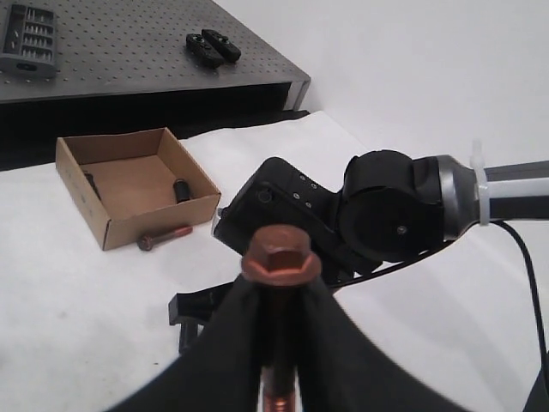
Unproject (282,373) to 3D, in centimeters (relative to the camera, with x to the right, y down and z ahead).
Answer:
(0.2, 4.7, 10.8)

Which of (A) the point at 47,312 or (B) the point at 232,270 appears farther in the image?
(B) the point at 232,270

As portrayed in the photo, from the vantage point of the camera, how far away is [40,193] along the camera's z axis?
1.670 feet

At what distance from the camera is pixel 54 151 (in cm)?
58.7

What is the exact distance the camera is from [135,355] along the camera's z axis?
0.404 meters

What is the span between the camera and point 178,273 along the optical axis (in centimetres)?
49.3

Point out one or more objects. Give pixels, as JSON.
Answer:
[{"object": "bolt", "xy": [281, 262]}]

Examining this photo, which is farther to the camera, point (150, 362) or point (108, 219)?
point (108, 219)

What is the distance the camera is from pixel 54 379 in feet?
1.194

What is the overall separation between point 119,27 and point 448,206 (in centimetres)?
73.0

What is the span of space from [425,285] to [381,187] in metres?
0.414

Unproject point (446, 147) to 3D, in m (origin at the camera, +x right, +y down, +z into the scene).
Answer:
(0.312, -0.074, 0.775)

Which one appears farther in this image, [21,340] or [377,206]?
[21,340]

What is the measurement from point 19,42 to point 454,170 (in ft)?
1.983

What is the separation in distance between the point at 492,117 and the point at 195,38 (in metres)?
0.558

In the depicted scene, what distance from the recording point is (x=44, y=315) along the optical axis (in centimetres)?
40.2

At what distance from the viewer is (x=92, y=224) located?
0.491 m

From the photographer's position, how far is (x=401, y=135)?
833 mm
